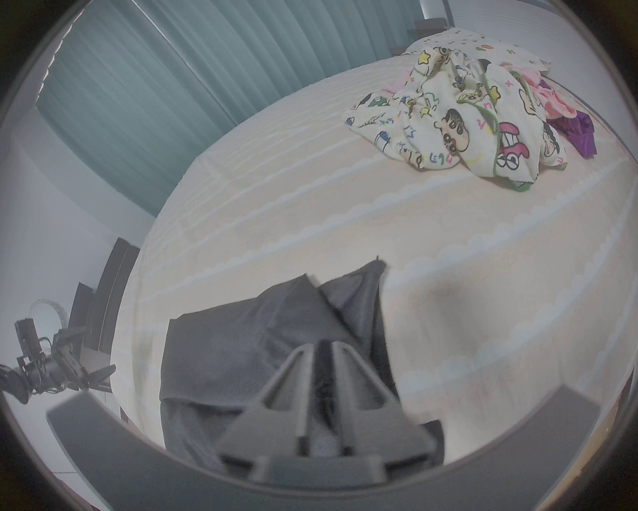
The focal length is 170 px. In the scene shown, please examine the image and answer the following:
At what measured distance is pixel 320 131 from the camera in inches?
11.65

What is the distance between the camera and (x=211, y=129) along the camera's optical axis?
3.516 ft

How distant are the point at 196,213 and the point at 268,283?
340 millimetres

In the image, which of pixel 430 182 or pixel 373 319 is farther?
pixel 430 182

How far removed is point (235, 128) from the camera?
83.1cm

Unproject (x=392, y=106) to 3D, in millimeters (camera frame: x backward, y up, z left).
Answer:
(-193, 221, -109)

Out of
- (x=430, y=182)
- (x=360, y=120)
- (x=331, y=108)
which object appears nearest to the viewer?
(x=430, y=182)

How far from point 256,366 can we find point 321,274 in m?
0.106

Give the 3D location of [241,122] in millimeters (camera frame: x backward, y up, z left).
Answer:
(-1090, 1062, 618)

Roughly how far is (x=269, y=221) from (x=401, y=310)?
0.601 ft

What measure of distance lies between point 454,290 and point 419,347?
0.048 m

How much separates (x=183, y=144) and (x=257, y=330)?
1.805 meters

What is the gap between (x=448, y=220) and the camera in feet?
0.413

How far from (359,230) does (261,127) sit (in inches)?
24.23

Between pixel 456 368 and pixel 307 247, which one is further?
pixel 307 247

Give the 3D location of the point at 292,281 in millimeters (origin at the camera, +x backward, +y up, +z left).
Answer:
(-169, -25, 26)

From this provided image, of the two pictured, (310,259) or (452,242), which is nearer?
(452,242)

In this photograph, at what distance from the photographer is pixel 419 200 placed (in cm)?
14.6

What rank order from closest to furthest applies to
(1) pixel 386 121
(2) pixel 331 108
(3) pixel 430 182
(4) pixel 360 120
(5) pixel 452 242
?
(5) pixel 452 242 → (3) pixel 430 182 → (1) pixel 386 121 → (4) pixel 360 120 → (2) pixel 331 108

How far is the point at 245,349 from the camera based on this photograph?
0.150 meters

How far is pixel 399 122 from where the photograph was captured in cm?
17.4

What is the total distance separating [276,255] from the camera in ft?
0.613

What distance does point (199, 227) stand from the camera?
31.7cm
